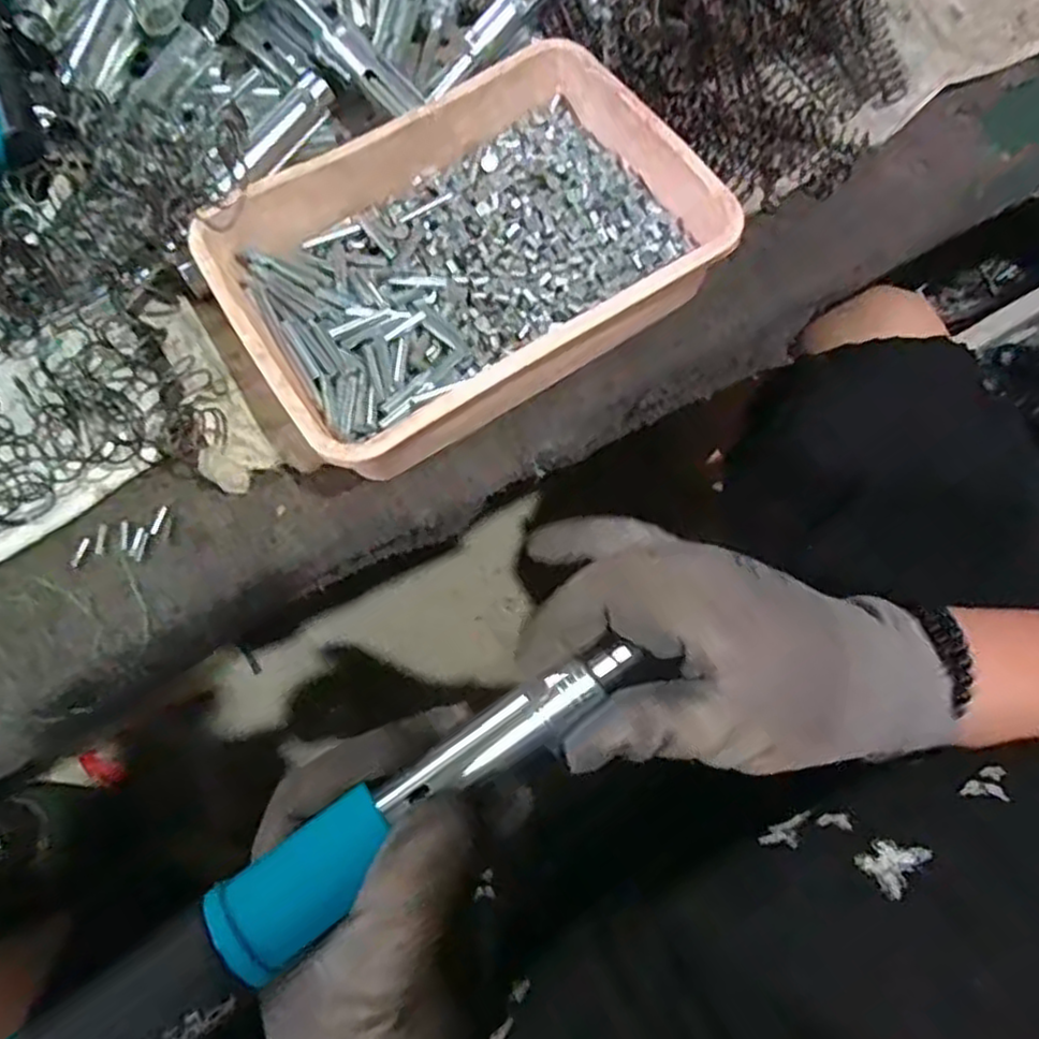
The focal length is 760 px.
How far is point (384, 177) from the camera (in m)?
0.310
